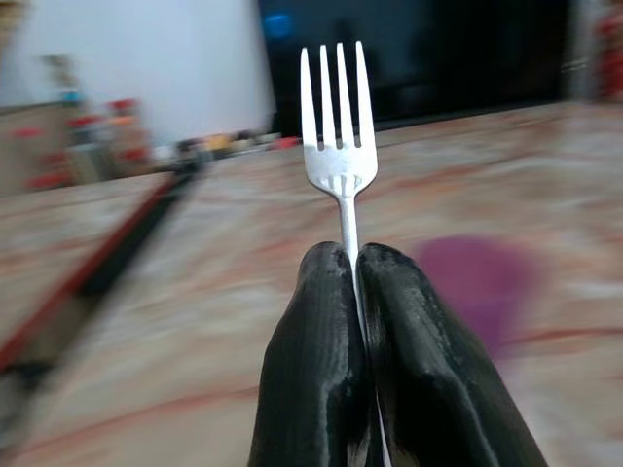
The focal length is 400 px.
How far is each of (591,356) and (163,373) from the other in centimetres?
33.3

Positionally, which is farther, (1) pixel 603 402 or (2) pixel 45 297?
(2) pixel 45 297

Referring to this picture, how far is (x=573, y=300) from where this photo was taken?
34.2 cm

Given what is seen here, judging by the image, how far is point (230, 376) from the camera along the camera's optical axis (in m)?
0.32

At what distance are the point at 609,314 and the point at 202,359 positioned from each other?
1.118ft

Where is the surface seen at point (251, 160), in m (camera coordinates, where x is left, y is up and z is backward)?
(0.148, 0.174, -1.013)

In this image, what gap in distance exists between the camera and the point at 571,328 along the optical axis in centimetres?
31.1

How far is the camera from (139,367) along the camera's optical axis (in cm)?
34.5

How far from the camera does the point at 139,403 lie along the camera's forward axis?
305mm

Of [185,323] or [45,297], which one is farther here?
[45,297]

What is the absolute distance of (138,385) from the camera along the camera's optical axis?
324 mm

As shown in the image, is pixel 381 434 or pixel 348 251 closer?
pixel 381 434

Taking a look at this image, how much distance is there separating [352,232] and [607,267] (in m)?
0.39

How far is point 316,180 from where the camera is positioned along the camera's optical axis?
0.12 m

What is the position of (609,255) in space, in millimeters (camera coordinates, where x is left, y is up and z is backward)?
(-304, -28, -395)

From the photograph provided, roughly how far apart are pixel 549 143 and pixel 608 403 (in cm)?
71.6

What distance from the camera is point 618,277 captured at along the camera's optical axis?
361 millimetres
